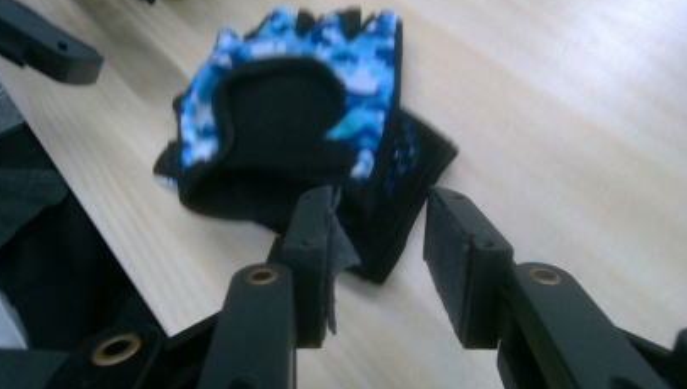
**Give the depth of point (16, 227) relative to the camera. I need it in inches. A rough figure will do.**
Its depth is about 10 inches.

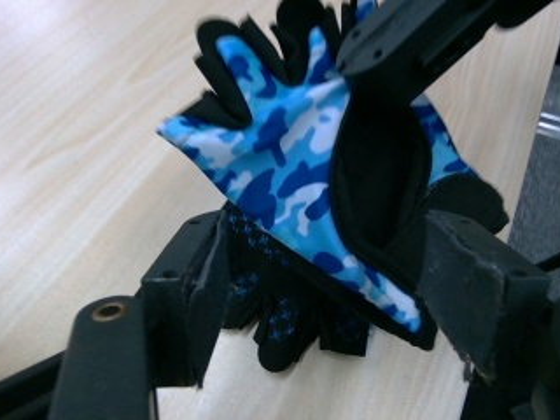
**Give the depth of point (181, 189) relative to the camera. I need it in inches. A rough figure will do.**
Its depth is about 8 inches.

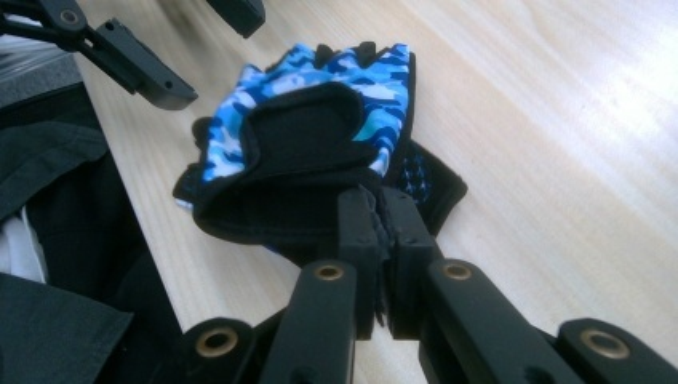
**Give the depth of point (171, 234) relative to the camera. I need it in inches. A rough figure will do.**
Its depth is about 6 inches.

